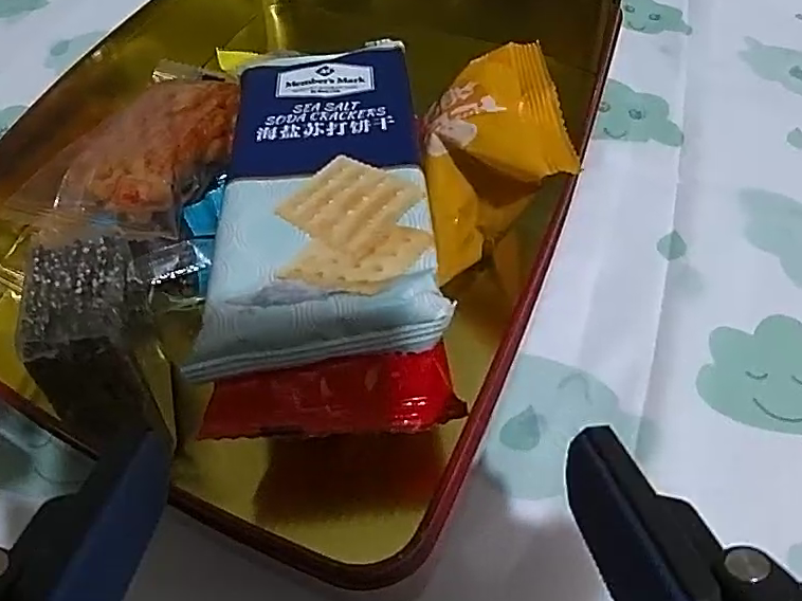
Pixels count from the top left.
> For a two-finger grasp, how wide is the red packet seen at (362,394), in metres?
0.017 m
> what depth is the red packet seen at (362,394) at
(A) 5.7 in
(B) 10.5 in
A
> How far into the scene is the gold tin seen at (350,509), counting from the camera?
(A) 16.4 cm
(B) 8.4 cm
A
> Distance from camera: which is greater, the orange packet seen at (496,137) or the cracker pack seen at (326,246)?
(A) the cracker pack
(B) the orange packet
B
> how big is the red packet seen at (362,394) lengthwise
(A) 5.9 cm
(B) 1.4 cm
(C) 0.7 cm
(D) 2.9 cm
A
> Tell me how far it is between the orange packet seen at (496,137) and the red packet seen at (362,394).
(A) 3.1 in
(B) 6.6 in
A
